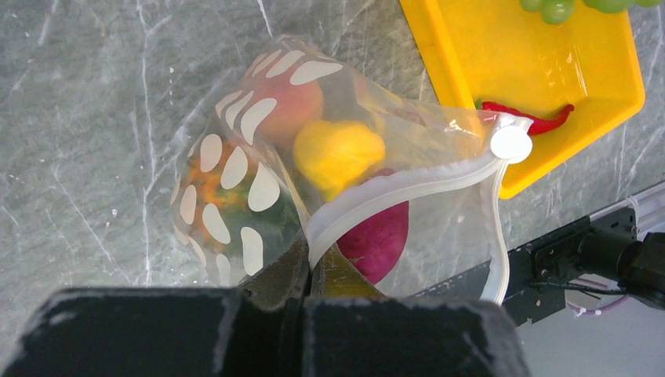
<question>In the camera view, is neither 'the gripper is left of the red chili at (543, 126)' nor 'the red chili at (543, 126) is right of the gripper' false?</question>
<answer>yes</answer>
<question>Viewed in portrait after an anticlockwise quarter-turn, does the red chili at (543, 126) lie toward the top or bottom?</question>
<answer>top</answer>
